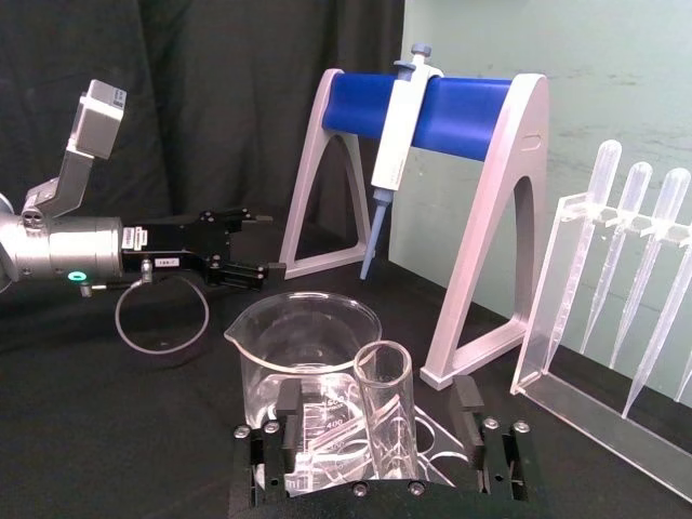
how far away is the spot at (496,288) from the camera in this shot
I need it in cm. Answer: ~87.0 cm.
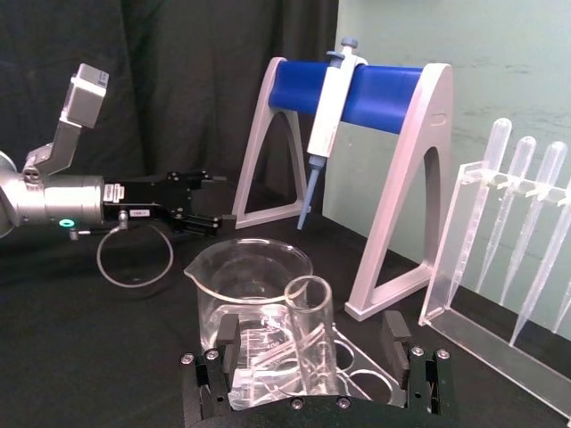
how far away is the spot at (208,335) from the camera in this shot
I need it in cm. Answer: ~26.7 cm.
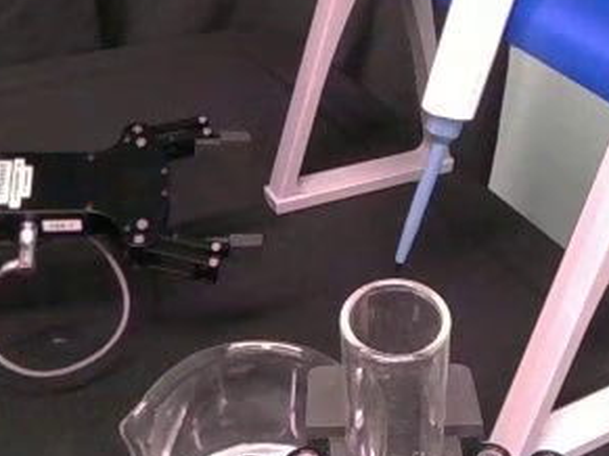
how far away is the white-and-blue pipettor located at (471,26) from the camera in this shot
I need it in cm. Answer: ~40.9 cm.
